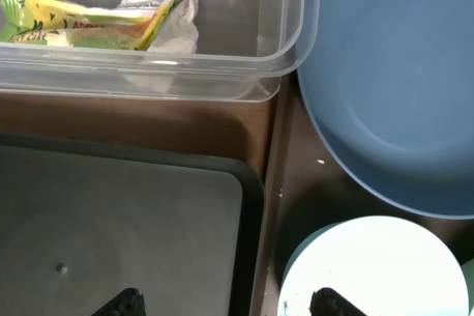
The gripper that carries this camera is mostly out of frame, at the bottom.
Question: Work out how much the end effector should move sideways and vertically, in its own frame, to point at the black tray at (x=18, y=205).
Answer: 14.7 cm left, 4.4 cm down

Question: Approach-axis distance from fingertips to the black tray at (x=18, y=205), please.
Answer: 13.6 cm

